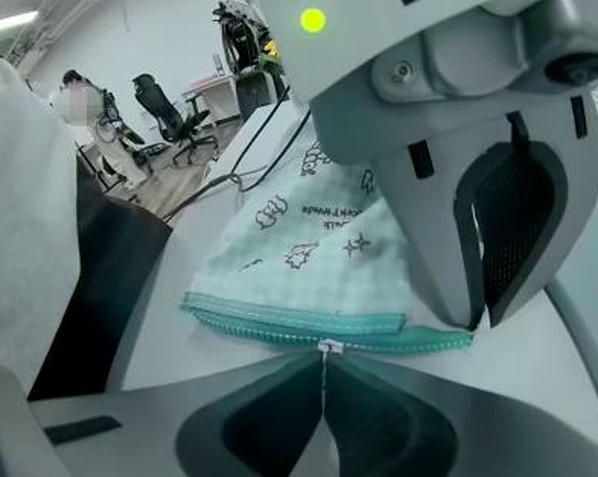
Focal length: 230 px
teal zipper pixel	(x=254, y=321)
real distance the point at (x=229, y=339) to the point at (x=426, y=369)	11.7 centimetres.
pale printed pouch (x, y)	(x=305, y=248)
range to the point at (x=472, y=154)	7.2 centimetres.
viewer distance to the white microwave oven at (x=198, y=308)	Not found.
